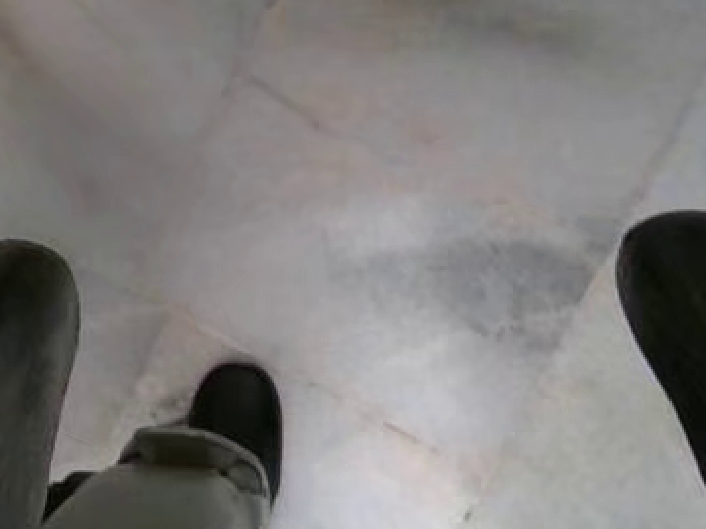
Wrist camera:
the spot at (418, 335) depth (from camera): 640 millimetres
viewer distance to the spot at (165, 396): 625 millimetres
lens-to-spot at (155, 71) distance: 628 millimetres
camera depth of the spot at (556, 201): 651 millimetres
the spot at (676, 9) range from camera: 663 millimetres
